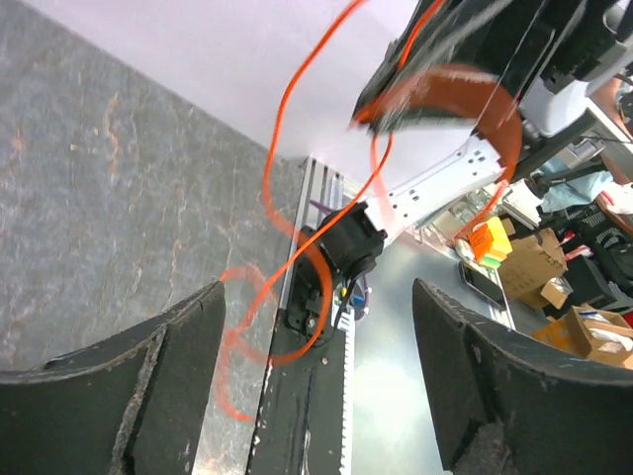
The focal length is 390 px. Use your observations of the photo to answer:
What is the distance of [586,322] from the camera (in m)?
2.11

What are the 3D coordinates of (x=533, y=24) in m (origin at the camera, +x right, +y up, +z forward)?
(0.095, 0.096, 0.172)

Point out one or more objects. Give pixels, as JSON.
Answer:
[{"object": "orange cable", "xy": [267, 178]}]

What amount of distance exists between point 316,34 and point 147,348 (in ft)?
2.18

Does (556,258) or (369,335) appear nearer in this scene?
(369,335)

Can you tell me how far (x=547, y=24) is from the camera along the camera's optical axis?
176 millimetres

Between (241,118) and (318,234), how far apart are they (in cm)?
33.7

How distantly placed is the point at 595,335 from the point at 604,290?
968 mm

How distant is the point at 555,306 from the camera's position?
2772mm

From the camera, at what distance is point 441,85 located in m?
0.17

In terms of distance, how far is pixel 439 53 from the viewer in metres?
0.15

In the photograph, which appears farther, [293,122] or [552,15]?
[293,122]

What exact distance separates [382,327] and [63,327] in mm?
439

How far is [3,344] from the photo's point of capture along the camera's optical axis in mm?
336

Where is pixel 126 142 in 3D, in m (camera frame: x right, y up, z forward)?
(-0.280, 0.137, 0.549)

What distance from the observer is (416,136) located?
0.77 m

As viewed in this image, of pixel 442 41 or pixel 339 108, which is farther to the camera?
pixel 339 108

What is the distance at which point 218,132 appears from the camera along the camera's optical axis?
68.4 centimetres
